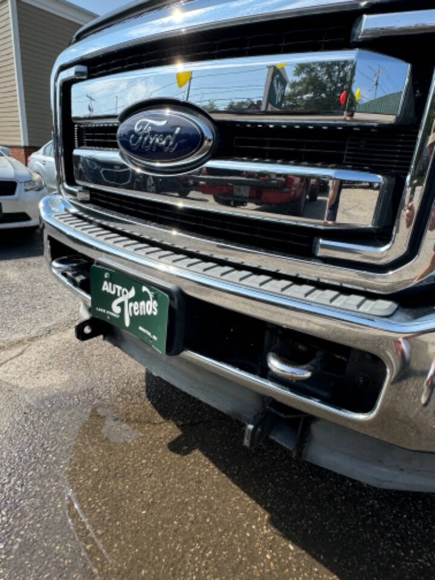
Query: What's the z-distance of the green license plate near x=130, y=306 from the camera? Measure in metres.
Result: ~1.38 m
Query: what depth is the blue ford badge at
Measure in metres.
Result: ~1.33 m
